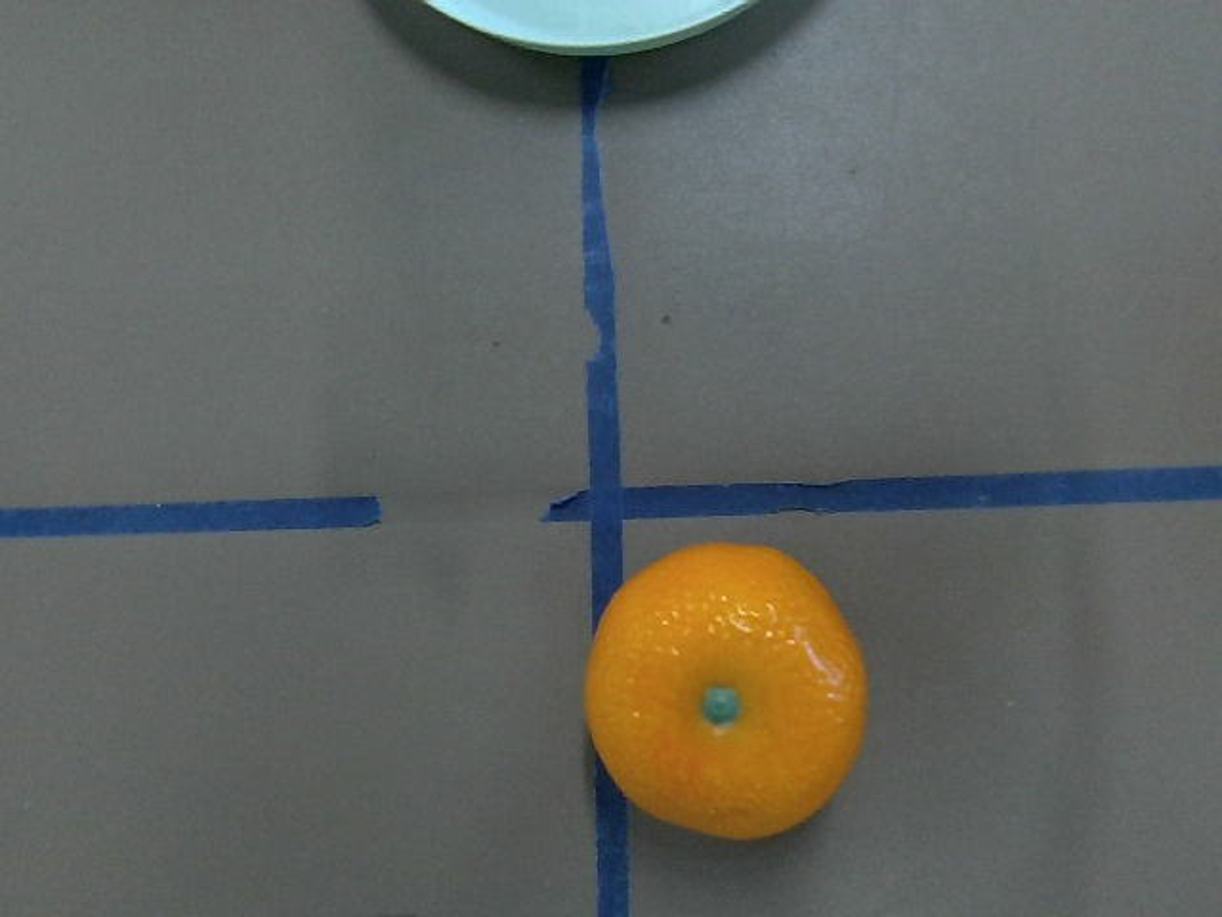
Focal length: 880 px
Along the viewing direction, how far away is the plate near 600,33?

27.8 centimetres

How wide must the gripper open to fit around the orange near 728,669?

6.9 centimetres

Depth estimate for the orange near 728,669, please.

21.2 centimetres

